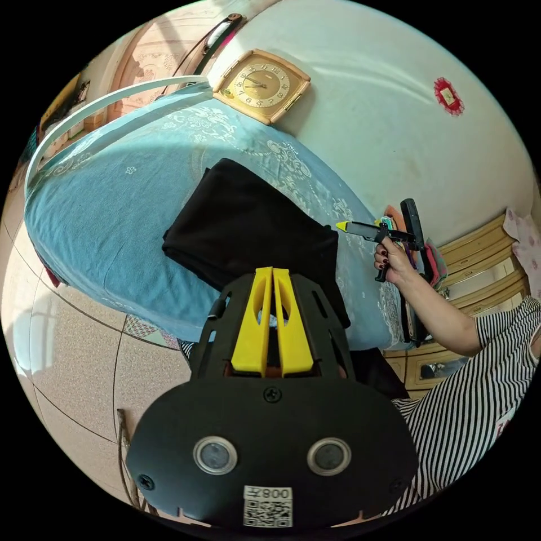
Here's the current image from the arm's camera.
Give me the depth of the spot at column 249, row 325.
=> About 7.8 cm from the camera.
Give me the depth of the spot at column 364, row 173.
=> About 87.6 cm from the camera.
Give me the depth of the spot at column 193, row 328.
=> About 27.0 cm from the camera.
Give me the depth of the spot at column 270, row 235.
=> About 32.7 cm from the camera.
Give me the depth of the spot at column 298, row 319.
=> About 8.2 cm from the camera.
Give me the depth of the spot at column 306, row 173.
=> About 64.4 cm from the camera.
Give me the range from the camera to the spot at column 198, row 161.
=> 32.2 cm from the camera.
